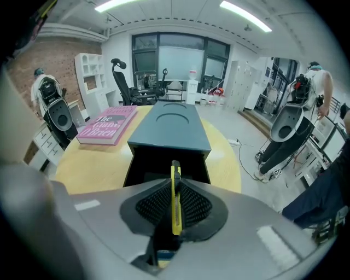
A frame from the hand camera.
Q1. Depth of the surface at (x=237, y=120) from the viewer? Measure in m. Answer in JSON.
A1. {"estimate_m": 2.14}

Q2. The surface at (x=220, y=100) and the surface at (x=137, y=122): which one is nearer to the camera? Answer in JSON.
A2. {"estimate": "surface at (x=137, y=122)"}

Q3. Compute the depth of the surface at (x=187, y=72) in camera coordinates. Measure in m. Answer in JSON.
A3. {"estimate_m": 2.48}

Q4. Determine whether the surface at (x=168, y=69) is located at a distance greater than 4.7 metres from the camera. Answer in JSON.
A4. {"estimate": false}

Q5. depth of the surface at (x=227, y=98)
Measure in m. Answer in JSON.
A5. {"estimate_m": 2.49}

